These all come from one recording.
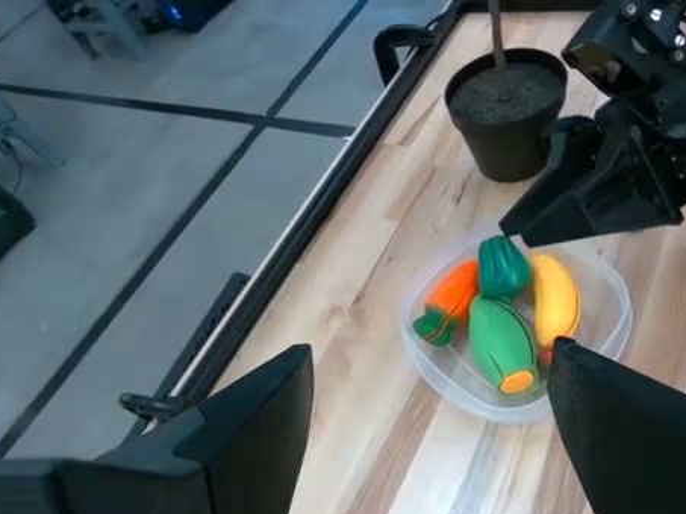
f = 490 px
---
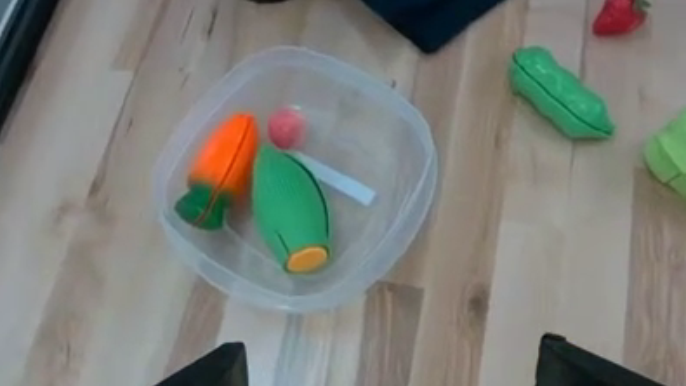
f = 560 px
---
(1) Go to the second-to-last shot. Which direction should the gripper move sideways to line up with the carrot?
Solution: Right.
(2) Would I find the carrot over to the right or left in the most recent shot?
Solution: Left.
